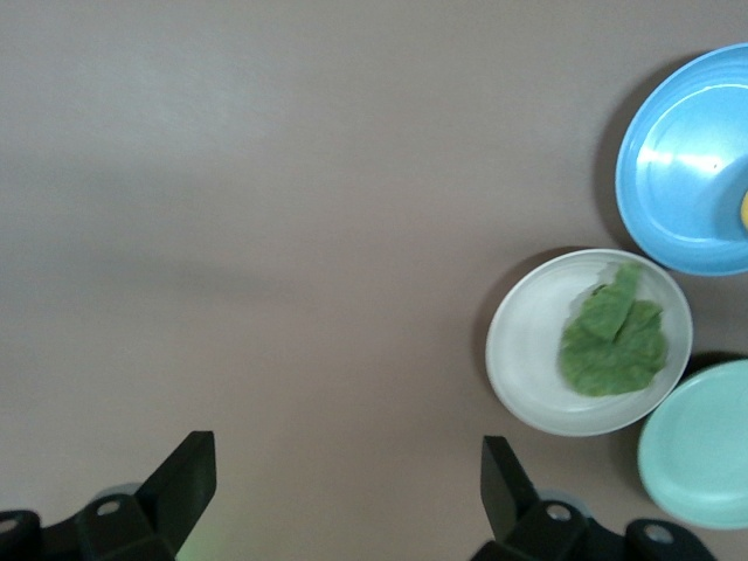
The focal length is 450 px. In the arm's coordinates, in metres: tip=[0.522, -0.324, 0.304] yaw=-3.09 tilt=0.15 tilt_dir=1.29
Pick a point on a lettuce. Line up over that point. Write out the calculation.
Lettuce: at (614, 345)
Spot straight below the gripper: (382, 277)
Error right in the image ≈ 0.230 m
Error up in the image ≈ -0.067 m
Image right, in the arm's axes = (cos(yaw), sin(yaw)) = (cos(-3.09), sin(-3.09)) = (-0.999, -0.052)
Image up, in the arm's axes = (-sin(yaw), cos(yaw)) = (0.052, -0.999)
Move = error right × image right + error up × image up = 0.230 × (-0.999, -0.052) + (-0.067) × (0.052, -0.999) = (-0.233, 0.055) m
Goal = tip + move = (0.522, -0.324) + (-0.233, 0.055) = (0.289, -0.269) m
Length of the move = √((-0.233)² + 0.055²) = 0.239 m
Lined up before the move (within 0.02 m)? 0.239 ≥ 0.02, so no
